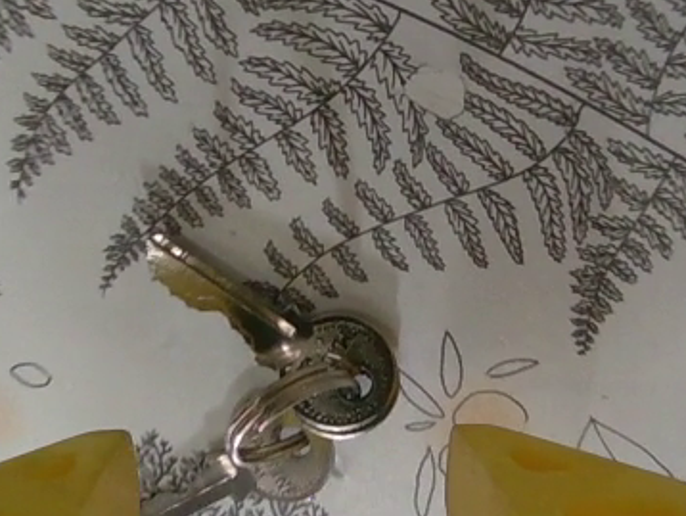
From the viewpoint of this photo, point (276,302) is 107 mm away.
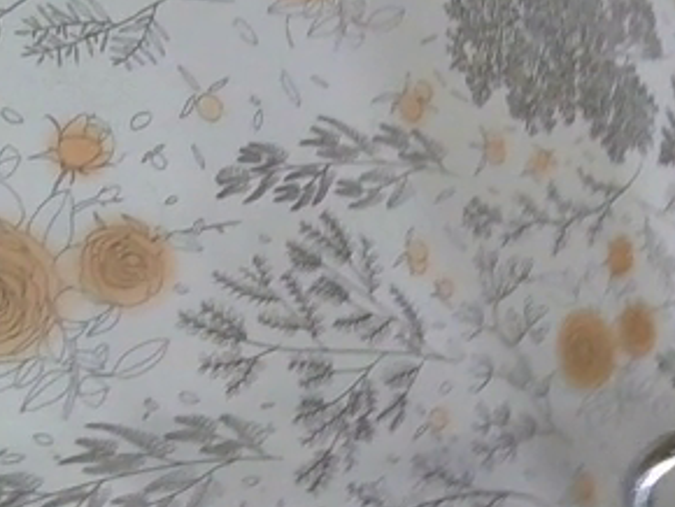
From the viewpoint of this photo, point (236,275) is 334 mm away.
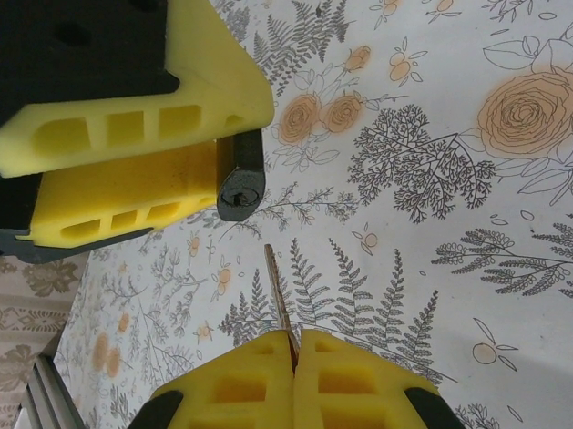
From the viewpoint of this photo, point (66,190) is 95 mm away.
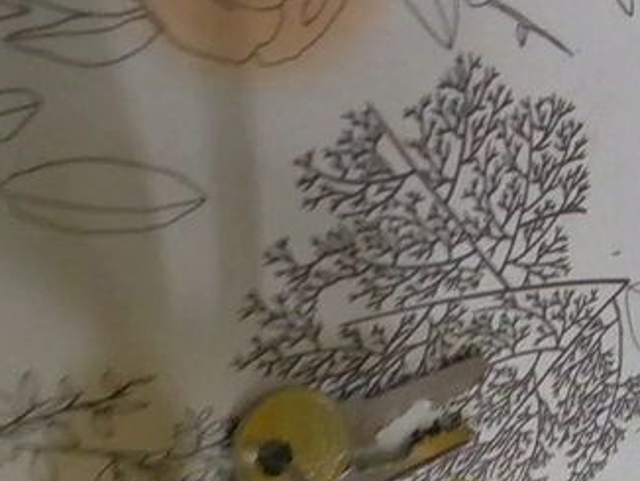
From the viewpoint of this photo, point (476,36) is 92 mm away.
